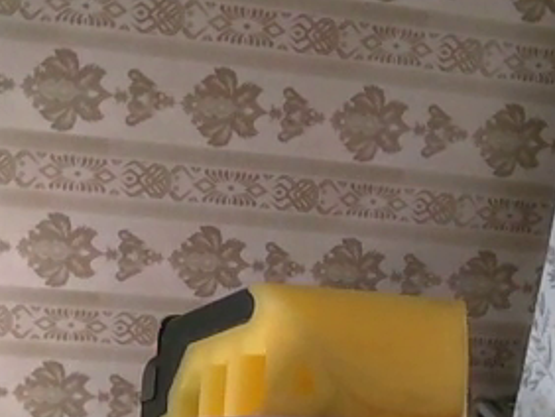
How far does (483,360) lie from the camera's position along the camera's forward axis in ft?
2.522

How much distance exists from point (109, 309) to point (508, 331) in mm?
396

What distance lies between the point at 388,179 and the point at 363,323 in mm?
629

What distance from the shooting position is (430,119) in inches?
28.40

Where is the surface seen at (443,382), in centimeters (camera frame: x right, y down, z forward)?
(2.3, 2.4, 10.3)

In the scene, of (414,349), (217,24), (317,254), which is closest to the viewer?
(414,349)

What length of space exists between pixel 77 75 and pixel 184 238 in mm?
169

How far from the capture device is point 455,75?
2.353ft

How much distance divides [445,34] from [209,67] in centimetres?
21.5

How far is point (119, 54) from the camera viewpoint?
677 millimetres

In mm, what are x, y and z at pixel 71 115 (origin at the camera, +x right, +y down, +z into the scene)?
(-178, -79, 680)

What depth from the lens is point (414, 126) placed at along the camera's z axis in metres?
0.720

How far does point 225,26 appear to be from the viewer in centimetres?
68.5

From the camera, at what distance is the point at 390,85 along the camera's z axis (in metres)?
0.711

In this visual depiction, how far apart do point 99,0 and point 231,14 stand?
0.111 meters

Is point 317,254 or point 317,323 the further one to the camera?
point 317,254

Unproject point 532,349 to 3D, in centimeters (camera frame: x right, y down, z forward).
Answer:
(23.0, 12.7, 67.8)

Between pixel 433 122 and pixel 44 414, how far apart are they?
0.460m

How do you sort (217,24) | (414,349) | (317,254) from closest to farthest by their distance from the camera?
(414,349)
(217,24)
(317,254)

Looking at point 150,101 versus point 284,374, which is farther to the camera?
point 150,101

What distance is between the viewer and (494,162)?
0.736 m

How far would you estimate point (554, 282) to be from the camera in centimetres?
65.7

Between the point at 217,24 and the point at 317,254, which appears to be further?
the point at 317,254
